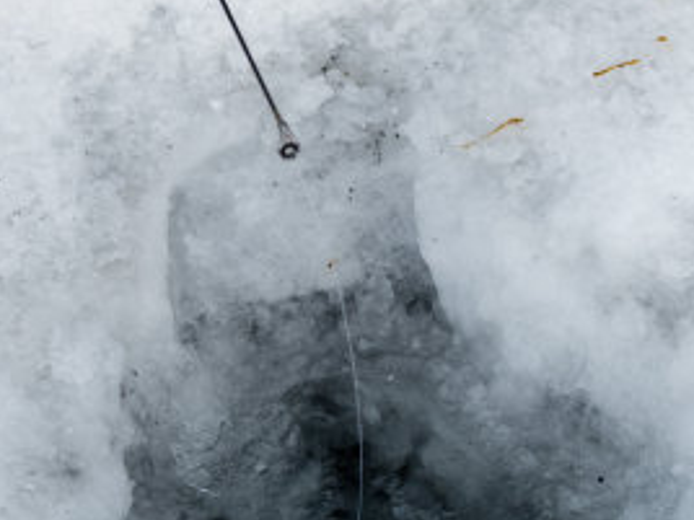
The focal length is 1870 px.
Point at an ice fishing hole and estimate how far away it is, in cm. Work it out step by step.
Pixel: (425, 472)
Endpoints: (135, 441), (674, 513)
Size in the image = sqrt((674 - 135)**2 + (513 - 441)**2) = 544 px
Actual size ~ 29.6 cm
Depth = focal length * actual size / size in the image = 1870 * 29.6 / 544 = 101.8 cm
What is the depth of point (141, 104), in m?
1.118
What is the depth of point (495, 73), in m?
1.107
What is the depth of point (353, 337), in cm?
104.9
